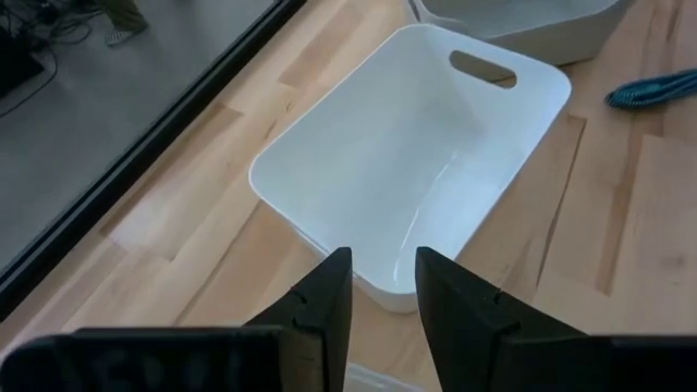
what is distance of the bin located at (419,173) to the camera
Options: 5.5 in | 26.5 in | 12.1 in | 2.5 in
Answer: 12.1 in
what is distance of the surface at (357,200) to the camera
Options: 20.5 in | 11.9 in | 35.1 in
Answer: 11.9 in
what is distance of the surface at (444,284) to the camera
Options: 3.1 in | 6.2 in | 12.3 in | 24.3 in
Answer: 3.1 in
what is distance of the surface at (273,43) to the camera
Options: 27.5 in | 17.3 in
Answer: 17.3 in
what is distance of the surface at (219,137) to the camera
Options: 14.6 in | 8.8 in | 24.2 in | 5.3 in
Answer: 14.6 in
what is distance of the surface at (125,97) to the camera
Options: 491.0 in | 260.7 in | 73.5 in | 138.4 in
Answer: 73.5 in
